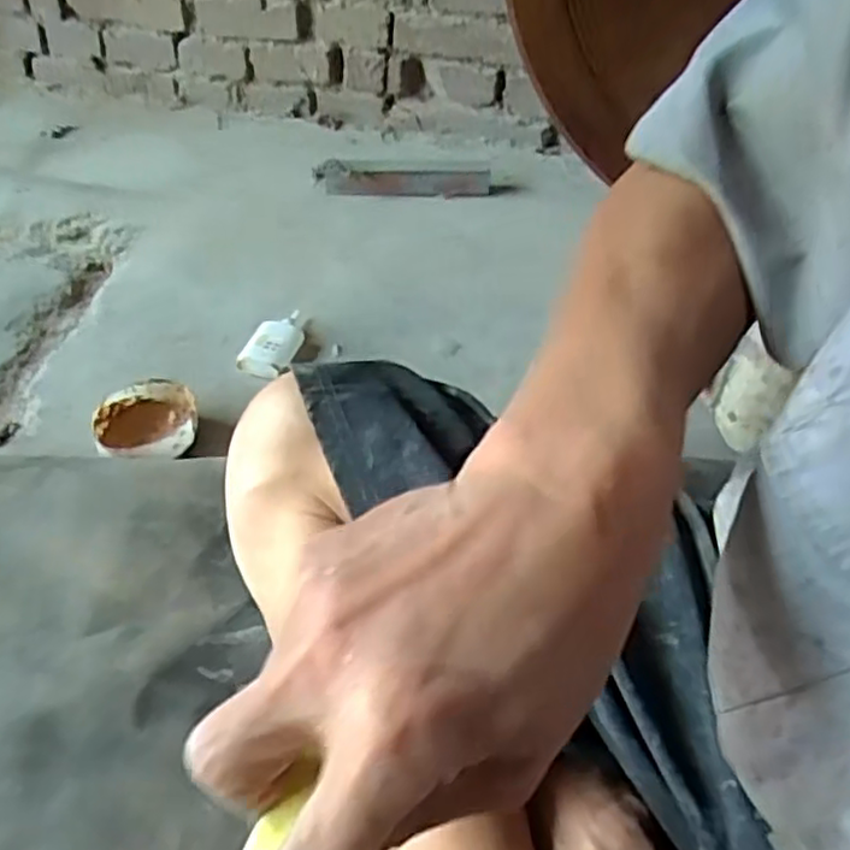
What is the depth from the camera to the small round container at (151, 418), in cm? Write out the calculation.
Opposite edges: (92, 418), (198, 418)
True size across the view: about 10.2 cm
Apparent size = 198 - 92 = 106 px
Focal length: about 790 px
Distance = focal length * true size / apparent size = 790 * 10.2 / 106 = 76.0 cm
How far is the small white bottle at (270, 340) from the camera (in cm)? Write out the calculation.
Opposite edges: (298, 311), (252, 375)
True size across the view: about 8.7 cm
Apparent size = sqrt((298 - 252)^2 + (375 - 311)^2) = 79 px
Distance = focal length * true size / apparent size = 790 * 8.7 / 79 = 87.0 cm
